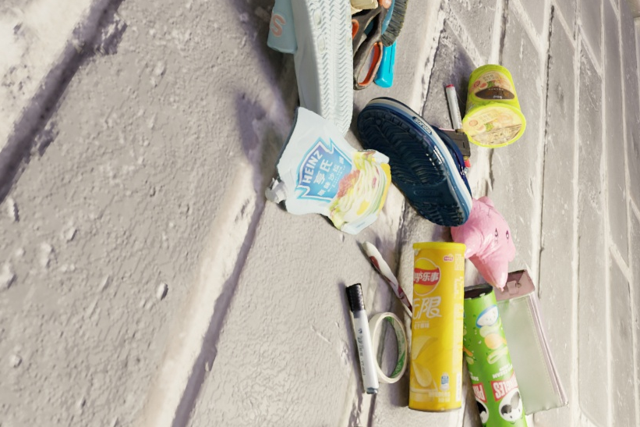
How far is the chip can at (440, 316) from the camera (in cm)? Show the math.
Edge pixels: (439, 242), (434, 411)
Real size across the line of sight ≈ 22.2 cm
Size in the image = √((439 - 434)² + (411 - 242)²) = 169 px
Focal length ≈ 720 px
Distance from the camera = focal length × real size / size in the image = 720 × 22.2 / 169 = 94.6 cm
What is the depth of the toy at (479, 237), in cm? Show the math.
Edge pixels: (452, 226), (501, 289)
Real size across the line of sight ≈ 12.7 cm
Size in the image = √((501 - 452)² + (289 - 226)²) = 80 px
Distance from the camera = focal length × real size / size in the image = 720 × 12.7 / 80 = 114.3 cm
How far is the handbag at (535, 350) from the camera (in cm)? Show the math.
Edge pixels: (510, 272), (547, 410)
Real size across the line of sight ≈ 23.7 cm
Size in the image = √((547 - 510)² + (410 - 272)²) = 143 px
Distance from the camera = focal length × real size / size in the image = 720 × 23.7 / 143 = 119.3 cm
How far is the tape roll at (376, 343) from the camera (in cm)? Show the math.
Edge pixels: (387, 312), (392, 383)
Real size across the line of sight ≈ 9.0 cm
Size in the image = √((392 - 387)² + (383 - 312)²) = 71 px
Distance from the camera = focal length × real size / size in the image = 720 × 9.0 / 71 = 91.3 cm
